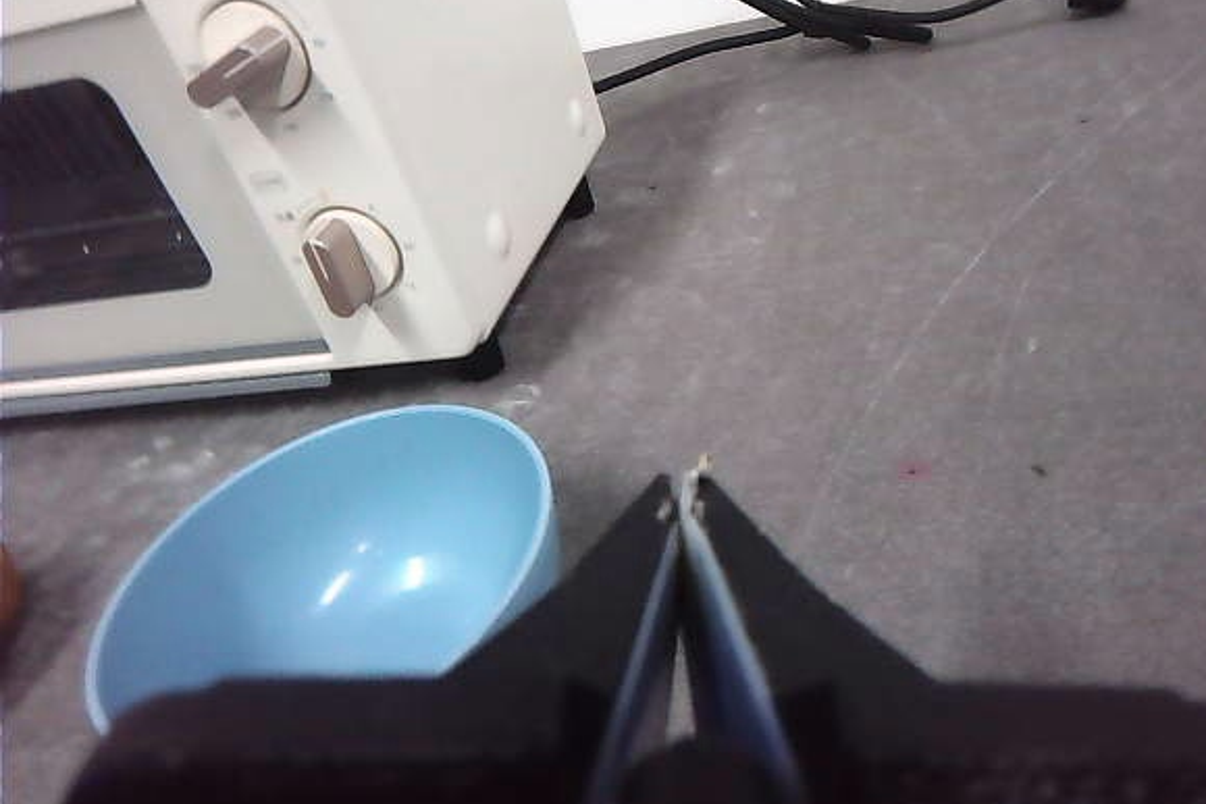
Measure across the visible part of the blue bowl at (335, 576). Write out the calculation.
Physical span ~ 12.3 cm
Edge pixels: (114, 593), (555, 517)
Apparent span = sqrt((555 - 114)**2 + (593 - 517)**2) = 448 px
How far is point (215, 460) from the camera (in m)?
0.399
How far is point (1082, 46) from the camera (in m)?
0.548
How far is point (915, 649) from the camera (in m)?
0.244
